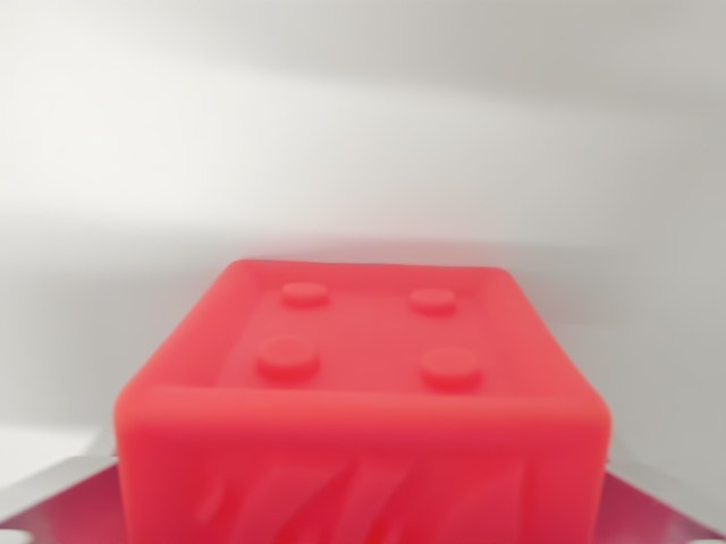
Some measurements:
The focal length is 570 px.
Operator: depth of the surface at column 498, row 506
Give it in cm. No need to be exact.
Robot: Its depth is about 7 cm.
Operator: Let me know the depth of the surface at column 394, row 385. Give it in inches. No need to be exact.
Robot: The surface at column 394, row 385 sits about 3 in away.
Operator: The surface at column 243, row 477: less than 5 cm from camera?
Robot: no
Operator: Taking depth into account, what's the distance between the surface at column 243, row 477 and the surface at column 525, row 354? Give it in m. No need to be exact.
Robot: roughly 0.04 m
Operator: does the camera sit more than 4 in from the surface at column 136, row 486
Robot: no
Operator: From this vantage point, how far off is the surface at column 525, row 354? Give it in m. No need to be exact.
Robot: Depth: 0.08 m.
